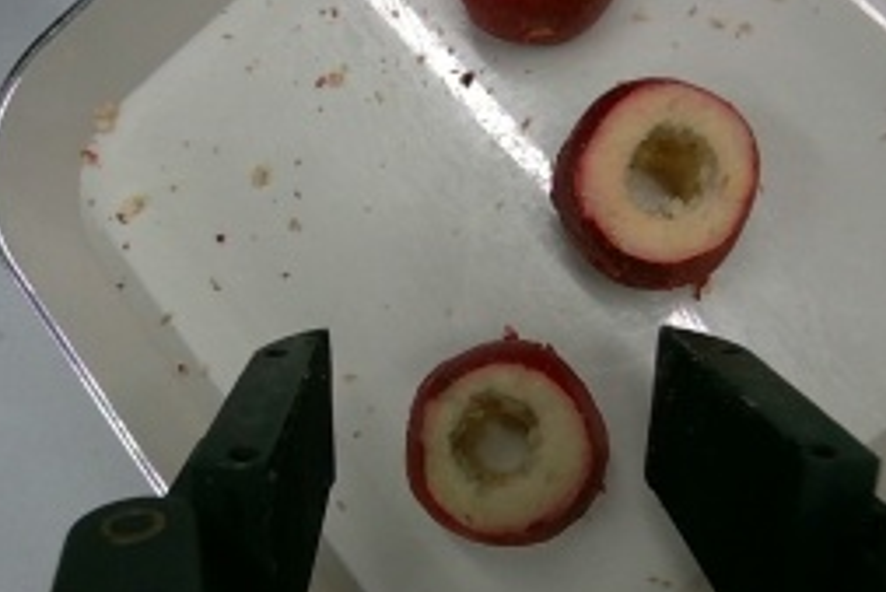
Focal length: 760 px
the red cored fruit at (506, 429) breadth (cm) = 2.9
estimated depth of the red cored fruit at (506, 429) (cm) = 11.3
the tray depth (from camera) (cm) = 14.2
